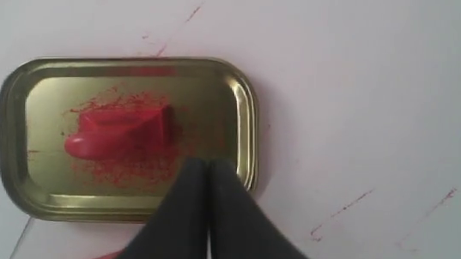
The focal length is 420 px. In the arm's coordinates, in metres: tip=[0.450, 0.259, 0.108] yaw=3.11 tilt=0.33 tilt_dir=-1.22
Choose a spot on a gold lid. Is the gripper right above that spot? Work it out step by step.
Gold lid: at (218, 94)
Spot straight below the gripper: (222, 149)
Gap right in the image ~ -0.003 m
Gap up in the image ~ 0.028 m
Image right, in the arm's axes = (cos(yaw), sin(yaw)) = (cos(3.11), sin(3.11)) = (-1.000, 0.032)
Image up, in the arm's axes = (-sin(yaw), cos(yaw)) = (-0.032, -1.000)
Move = gap right * image right + gap up * image up = -0.003 * (-1.000, 0.032) + 0.028 * (-0.032, -1.000) = (0.002, -0.028) m
New position = tip + move = (0.450, 0.259) + (0.002, -0.028) = (0.452, 0.231) m
Length of the move = sqrt(0.002**2 + (-0.028)**2) = 0.028 m
Lined up (within 0.02 m)? 0.028 >= 0.02, so no
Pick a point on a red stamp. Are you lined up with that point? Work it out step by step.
Red stamp: at (119, 131)
Spot straight below the gripper: (222, 149)
Gap right in the image ~ -0.054 m
Gap up in the image ~ 0.007 m
Image right, in the arm's axes = (cos(yaw), sin(yaw)) = (cos(3.11), sin(3.11)) = (-1.000, 0.032)
Image up, in the arm's axes = (-sin(yaw), cos(yaw)) = (-0.032, -1.000)
Move = gap right * image right + gap up * image up = -0.054 * (-1.000, 0.032) + 0.007 * (-0.032, -1.000) = (0.054, -0.009) m
New position = tip + move = (0.450, 0.259) + (0.054, -0.009) = (0.504, 0.250) m
Length of the move = sqrt(0.054**2 + (-0.009)**2) = 0.055 m
Lined up (within 0.02 m)? 0.055 >= 0.02, so no
